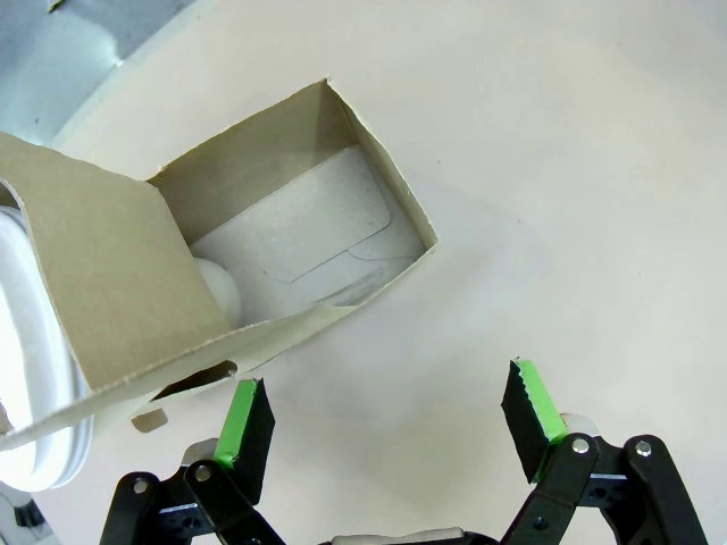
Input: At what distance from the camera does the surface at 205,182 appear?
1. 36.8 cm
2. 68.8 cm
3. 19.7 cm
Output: 3. 19.7 cm
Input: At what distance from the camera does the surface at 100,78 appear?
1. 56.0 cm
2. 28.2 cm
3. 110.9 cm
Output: 2. 28.2 cm
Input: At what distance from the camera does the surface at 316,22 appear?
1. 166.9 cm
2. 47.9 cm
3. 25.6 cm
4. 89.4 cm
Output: 3. 25.6 cm
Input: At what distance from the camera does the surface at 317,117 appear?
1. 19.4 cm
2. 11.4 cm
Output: 1. 19.4 cm
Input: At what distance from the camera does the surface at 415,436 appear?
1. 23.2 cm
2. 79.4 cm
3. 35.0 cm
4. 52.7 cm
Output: 1. 23.2 cm
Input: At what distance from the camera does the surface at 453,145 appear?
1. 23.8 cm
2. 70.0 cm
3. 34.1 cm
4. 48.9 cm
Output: 1. 23.8 cm
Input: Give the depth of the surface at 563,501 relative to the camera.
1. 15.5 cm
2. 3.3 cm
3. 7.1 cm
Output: 3. 7.1 cm
